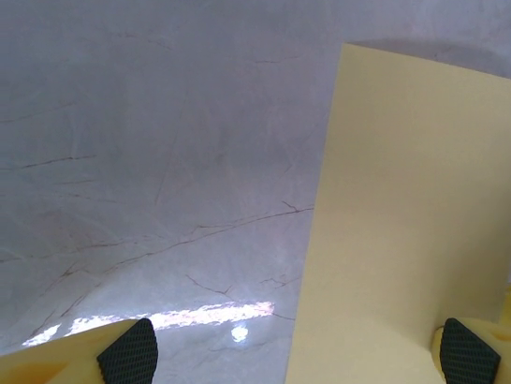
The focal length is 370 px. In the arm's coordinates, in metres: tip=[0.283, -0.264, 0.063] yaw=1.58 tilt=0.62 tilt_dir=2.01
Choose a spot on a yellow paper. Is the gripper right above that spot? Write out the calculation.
Yellow paper: at (431, 140)
Going straight down, the gripper lands at: (227, 276)
Offset right in the picture ≈ 0.091 m
Offset up in the picture ≈ 0.045 m
Picture right, in the arm's axes = (cos(yaw), sin(yaw)) = (cos(1.58), sin(1.58)) = (-0.009, 1.000)
Picture up, in the arm's axes = (-sin(yaw), cos(yaw)) = (-1.000, -0.009)
Move = offset right × picture right + offset up × picture up = 0.091 × (-0.009, 1.000) + 0.045 × (-1.000, -0.009) = (-0.046, 0.091) m
Goal = tip + move = (0.283, -0.264) + (-0.046, 0.091) = (0.237, -0.173) m
Length of the move = √((-0.046)² + 0.091²) = 0.102 m
Lined up (within 0.02 m)? 0.102 ≥ 0.02, so no
